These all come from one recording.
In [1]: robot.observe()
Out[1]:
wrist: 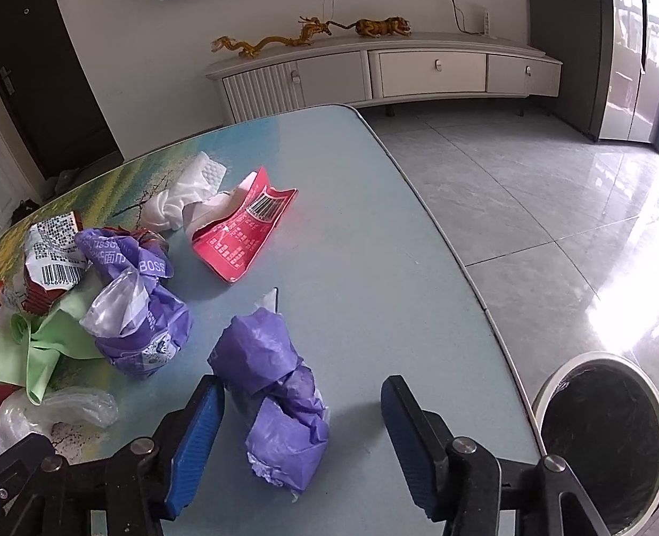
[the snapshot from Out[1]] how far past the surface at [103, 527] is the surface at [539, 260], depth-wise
It's 26.7 inches farther away.

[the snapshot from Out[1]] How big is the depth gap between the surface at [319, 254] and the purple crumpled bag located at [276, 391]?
Around 3.1 inches deeper.

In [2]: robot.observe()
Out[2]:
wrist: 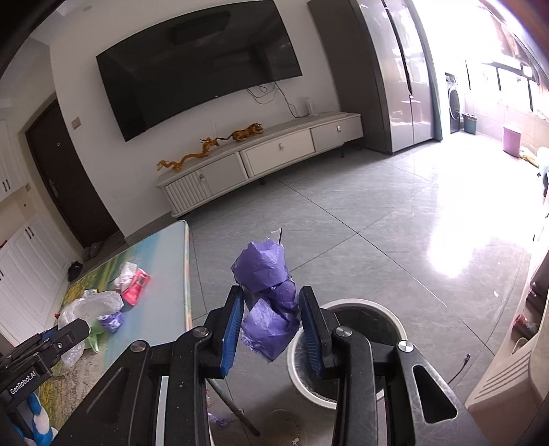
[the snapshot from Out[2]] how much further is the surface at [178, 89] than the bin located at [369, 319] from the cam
Looks like 29.8 inches.

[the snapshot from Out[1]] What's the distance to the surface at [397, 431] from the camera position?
The surface at [397, 431] sits about 3.7 inches away.

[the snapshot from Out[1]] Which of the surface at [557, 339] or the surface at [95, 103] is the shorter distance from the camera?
It's the surface at [557, 339].

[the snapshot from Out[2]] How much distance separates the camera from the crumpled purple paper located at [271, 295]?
I'd say 4.6 inches.

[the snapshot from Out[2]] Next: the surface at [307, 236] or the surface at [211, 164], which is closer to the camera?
The nearer one is the surface at [307, 236].

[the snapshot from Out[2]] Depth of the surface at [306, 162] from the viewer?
73.9 inches from the camera.

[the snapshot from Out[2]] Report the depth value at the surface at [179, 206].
56.8 inches or so.

